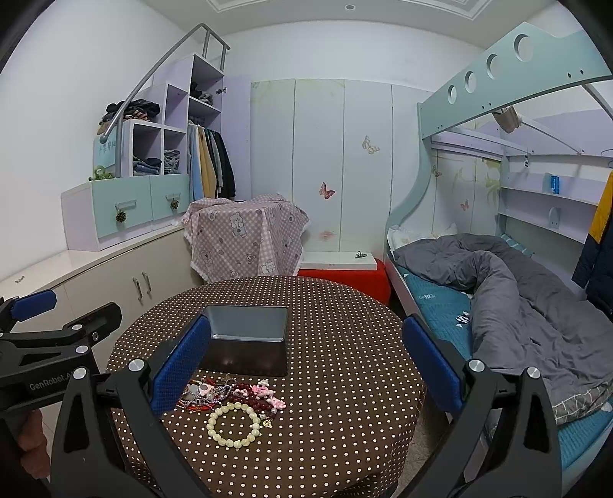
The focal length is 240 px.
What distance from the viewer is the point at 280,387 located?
281mm

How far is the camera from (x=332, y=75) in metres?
1.503

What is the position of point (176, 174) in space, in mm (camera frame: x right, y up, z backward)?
(-741, 431, -1163)

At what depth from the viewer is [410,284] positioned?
1.207m

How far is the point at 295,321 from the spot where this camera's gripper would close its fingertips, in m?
0.329

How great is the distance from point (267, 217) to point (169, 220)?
56.0 cm

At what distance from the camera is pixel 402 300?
1.288 metres

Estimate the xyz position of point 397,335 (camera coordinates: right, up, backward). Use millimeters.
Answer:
(165, -152, -384)

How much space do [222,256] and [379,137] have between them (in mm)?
1410

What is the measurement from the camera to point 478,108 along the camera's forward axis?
726mm

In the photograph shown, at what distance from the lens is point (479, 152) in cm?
149.2

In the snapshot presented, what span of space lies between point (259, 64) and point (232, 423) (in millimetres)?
2208

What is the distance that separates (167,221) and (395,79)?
194.4 centimetres

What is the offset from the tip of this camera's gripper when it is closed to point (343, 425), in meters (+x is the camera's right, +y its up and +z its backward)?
(0.043, -0.167, -0.090)

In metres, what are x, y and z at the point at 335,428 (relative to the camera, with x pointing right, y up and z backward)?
(0.034, -0.205, -0.216)

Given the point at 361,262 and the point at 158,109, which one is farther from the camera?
the point at 361,262

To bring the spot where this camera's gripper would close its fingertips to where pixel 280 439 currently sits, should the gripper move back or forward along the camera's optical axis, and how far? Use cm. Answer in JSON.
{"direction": "forward", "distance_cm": 7.2}

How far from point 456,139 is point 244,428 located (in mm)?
2120

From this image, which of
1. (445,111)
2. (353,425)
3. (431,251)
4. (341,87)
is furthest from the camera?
(341,87)

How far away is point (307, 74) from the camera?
1.519m

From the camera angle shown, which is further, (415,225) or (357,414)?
(415,225)

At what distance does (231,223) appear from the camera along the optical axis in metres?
1.194

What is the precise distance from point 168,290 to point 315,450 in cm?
108.7

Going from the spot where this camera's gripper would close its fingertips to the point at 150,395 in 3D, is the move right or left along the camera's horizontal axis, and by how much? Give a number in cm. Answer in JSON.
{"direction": "left", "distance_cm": 5.3}

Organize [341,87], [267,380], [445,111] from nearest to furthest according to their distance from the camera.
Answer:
[267,380], [445,111], [341,87]

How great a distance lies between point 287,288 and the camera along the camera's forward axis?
57.7cm

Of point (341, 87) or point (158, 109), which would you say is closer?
point (158, 109)
